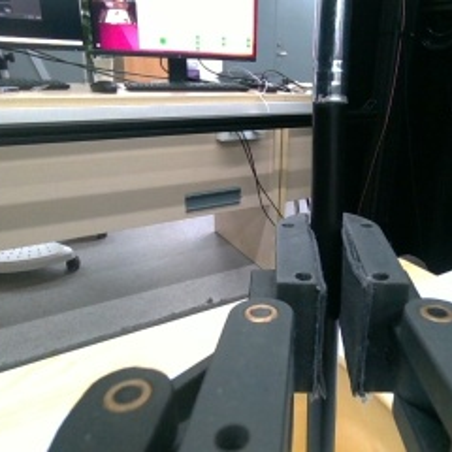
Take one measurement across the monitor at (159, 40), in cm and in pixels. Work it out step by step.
Real span ≈ 61.3 cm
Edges: (91, 40), (255, 40)
Apparent span = 255 − 91 = 164 px
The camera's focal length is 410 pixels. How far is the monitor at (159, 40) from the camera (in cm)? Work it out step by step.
Depth = focal length × real span / apparent span = 410 × 61.3 / 164 = 153.2 cm
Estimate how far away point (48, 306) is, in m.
1.500
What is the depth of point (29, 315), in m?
1.440
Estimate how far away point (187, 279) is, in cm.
172.0
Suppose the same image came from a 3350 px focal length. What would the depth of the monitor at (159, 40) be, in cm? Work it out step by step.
Depth = focal length × real span / apparent span = 3350 × 61.3 / 164 = 1252.2 cm
